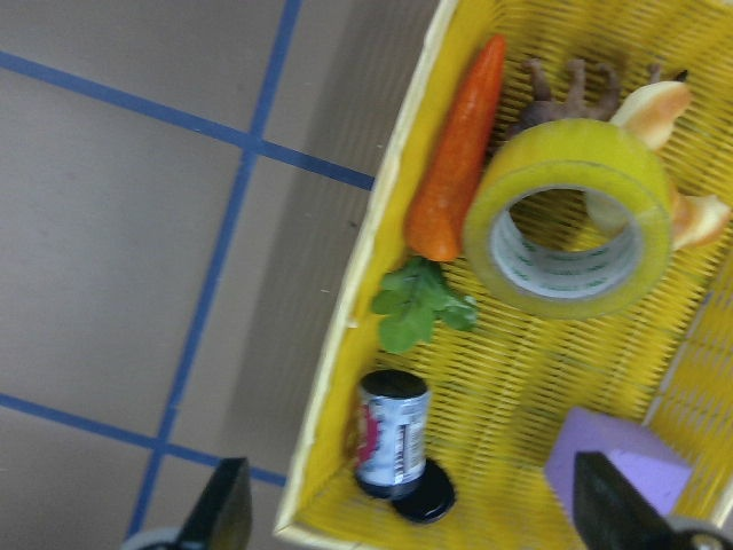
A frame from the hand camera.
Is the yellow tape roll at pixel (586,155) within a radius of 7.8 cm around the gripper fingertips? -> No
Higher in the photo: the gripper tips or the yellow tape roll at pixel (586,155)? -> In the photo, the yellow tape roll at pixel (586,155) appears higher than the gripper tips.
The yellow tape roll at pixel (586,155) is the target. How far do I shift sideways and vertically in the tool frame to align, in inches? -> You'd move 3.9 in to the right and 4.2 in up.
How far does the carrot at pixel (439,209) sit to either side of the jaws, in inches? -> 1.2 in to the right, roughly.
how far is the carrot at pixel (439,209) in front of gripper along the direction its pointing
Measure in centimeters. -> Looks like 18.3 cm.
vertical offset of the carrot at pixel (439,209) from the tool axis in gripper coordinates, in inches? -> The gripper's vertical error to the carrot at pixel (439,209), expressed in its own frame, is 3.1 in up.
